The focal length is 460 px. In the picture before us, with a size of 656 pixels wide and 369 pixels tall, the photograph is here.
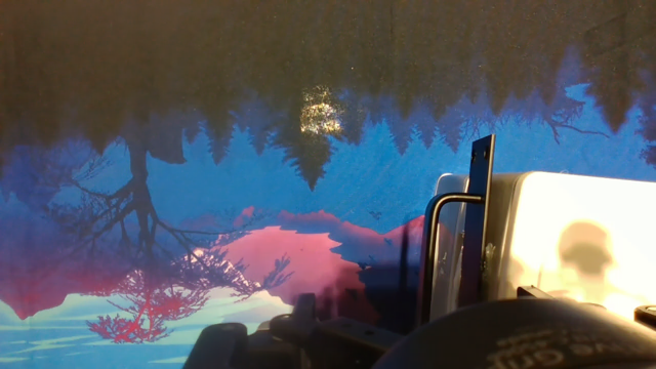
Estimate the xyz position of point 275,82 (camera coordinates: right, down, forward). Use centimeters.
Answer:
(-5.4, -9.5, 42.5)

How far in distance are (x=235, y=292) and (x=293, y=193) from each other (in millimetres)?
107

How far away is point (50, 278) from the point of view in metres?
0.430

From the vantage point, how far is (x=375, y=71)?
1.389ft

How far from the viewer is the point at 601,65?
42.3 cm

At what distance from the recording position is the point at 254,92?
42.5 cm

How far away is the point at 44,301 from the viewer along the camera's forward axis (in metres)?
0.430

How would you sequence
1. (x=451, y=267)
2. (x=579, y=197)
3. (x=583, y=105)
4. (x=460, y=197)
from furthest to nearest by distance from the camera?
1. (x=583, y=105)
2. (x=451, y=267)
3. (x=460, y=197)
4. (x=579, y=197)

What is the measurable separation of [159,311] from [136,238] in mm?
70

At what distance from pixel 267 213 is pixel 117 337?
0.179 metres

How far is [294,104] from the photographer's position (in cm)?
42.5

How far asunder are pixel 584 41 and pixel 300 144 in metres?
0.274

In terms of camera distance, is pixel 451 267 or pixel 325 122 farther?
pixel 325 122

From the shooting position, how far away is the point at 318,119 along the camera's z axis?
425mm

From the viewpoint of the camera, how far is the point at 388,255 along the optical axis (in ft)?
1.408

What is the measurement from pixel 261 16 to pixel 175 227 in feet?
0.682

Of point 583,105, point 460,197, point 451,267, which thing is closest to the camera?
point 460,197

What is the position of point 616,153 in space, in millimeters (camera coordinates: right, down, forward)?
(258, -30, 426)

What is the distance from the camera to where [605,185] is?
0.226 metres

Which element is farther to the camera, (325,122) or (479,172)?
(325,122)

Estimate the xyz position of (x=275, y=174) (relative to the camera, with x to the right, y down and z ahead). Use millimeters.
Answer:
(-55, -11, 427)

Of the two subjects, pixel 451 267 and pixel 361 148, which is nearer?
pixel 451 267

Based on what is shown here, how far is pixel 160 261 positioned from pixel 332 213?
16.5cm
